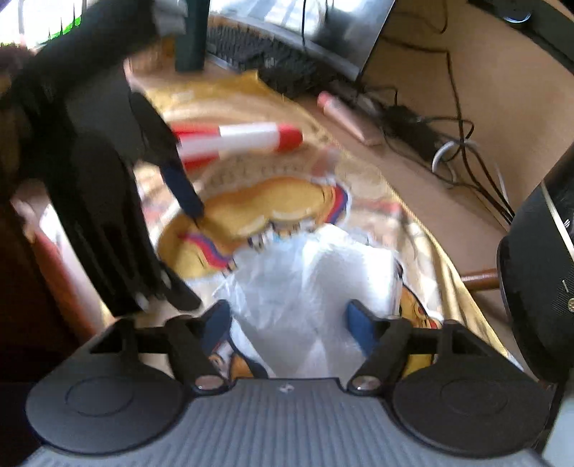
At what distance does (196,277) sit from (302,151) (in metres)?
0.21

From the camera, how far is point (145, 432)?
3.5 cm

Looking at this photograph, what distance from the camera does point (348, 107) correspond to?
406mm

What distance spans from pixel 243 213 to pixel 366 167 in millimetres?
182

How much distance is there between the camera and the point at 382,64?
1.384 ft

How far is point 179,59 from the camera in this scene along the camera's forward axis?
411mm

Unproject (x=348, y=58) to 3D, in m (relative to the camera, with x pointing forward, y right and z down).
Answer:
(0.321, 0.091, -0.271)

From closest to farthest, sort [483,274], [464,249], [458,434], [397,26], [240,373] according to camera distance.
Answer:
1. [458,434]
2. [240,373]
3. [483,274]
4. [464,249]
5. [397,26]

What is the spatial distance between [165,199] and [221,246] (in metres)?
0.08

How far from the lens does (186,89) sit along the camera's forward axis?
38.4 cm

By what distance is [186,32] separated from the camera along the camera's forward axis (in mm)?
360

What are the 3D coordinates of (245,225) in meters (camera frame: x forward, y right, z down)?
(0.250, -0.040, -0.014)

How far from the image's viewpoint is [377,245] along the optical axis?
26.8 cm

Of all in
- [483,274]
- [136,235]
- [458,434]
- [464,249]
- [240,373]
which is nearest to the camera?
[458,434]

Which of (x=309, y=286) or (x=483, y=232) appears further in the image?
(x=483, y=232)

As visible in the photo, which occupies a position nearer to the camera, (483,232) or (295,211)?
(295,211)

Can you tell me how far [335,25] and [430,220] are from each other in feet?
1.09

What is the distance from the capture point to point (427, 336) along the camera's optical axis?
0.261 feet

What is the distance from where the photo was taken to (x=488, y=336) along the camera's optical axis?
0.730 feet

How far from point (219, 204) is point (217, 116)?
0.552 feet

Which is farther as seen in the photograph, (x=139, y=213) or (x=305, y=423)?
(x=139, y=213)

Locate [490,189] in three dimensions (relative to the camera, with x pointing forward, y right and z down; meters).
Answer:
(0.323, 0.322, -0.080)

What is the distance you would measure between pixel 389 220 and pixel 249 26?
0.57 m
